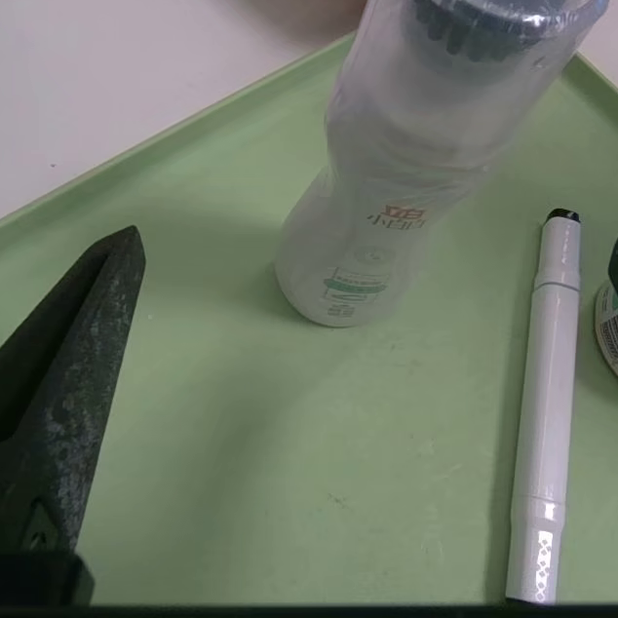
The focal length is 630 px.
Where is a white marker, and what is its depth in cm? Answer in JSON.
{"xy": [537, 512], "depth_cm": 20.5}
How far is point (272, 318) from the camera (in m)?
0.23
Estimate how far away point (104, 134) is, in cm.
25.2
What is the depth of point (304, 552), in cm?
20.0
